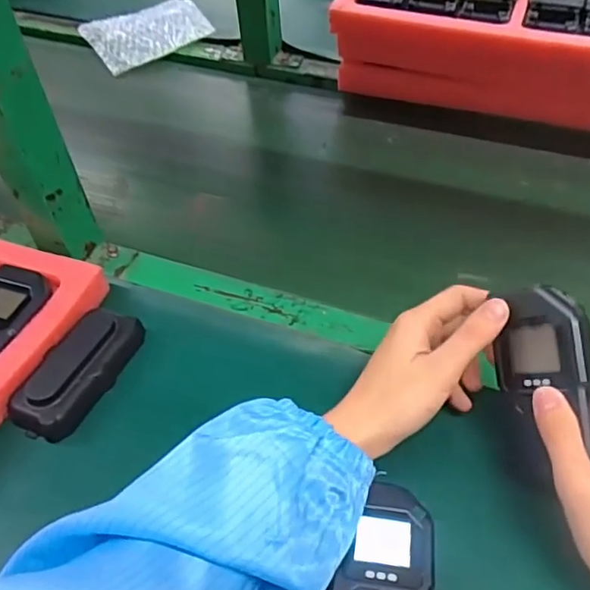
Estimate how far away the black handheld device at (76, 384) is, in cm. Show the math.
Endpoints: (127, 316), (28, 432)
True span: about 11.4 cm
Span in pixels = sqrt((127 - 28)^2 + (432 - 316)^2) = 153 px
Focal length: about 570 px
Distance from the camera = focal length * true span / span in pixels = 570 * 11.4 / 153 = 42.5 cm
